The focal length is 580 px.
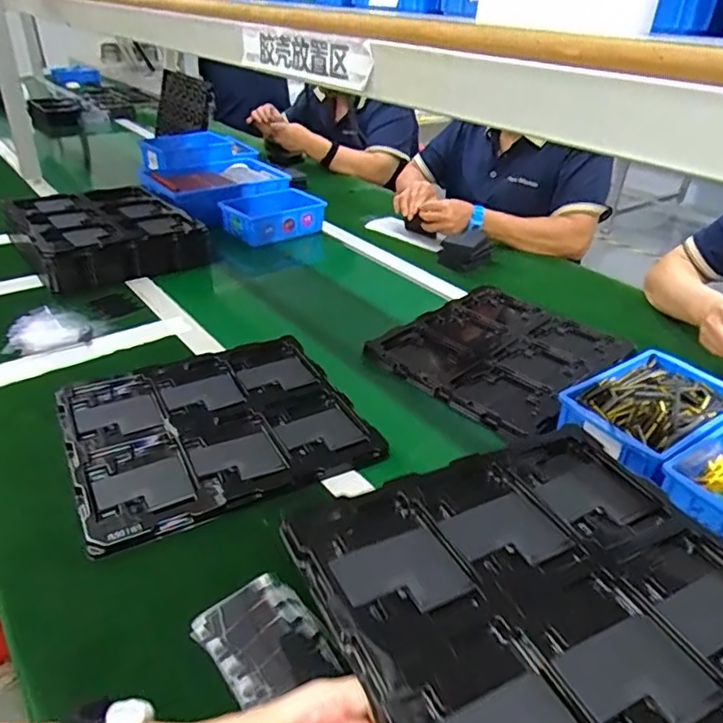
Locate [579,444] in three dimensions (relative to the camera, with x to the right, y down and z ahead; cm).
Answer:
(21.8, 8.3, 57.9)

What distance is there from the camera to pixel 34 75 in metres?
2.273

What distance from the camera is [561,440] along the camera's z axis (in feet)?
1.916

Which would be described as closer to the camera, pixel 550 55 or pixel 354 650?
pixel 550 55

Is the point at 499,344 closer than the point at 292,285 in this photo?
Yes

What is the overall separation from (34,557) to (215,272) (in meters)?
0.648

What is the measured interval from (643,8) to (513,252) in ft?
2.840

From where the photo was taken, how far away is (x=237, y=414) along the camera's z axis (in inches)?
27.94

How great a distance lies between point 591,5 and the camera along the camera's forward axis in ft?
1.263

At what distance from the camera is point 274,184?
1.319 metres

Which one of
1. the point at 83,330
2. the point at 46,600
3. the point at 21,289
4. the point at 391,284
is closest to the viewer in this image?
the point at 46,600

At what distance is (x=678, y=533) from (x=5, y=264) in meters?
1.133

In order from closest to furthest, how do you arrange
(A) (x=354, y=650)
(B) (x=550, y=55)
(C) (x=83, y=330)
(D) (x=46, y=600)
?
(B) (x=550, y=55) → (A) (x=354, y=650) → (D) (x=46, y=600) → (C) (x=83, y=330)

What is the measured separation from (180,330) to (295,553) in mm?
532

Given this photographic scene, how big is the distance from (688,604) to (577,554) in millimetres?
82

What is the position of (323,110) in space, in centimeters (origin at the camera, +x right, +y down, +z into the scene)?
(-12.1, -80.5, 184.4)

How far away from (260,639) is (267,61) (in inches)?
21.45

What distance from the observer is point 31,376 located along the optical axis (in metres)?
0.783

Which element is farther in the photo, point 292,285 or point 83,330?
point 292,285

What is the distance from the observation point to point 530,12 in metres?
0.402

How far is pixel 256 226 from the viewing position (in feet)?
3.943

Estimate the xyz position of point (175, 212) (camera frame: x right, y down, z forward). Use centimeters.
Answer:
(-36.4, -29.2, 112.3)

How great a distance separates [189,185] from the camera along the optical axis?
1255 millimetres
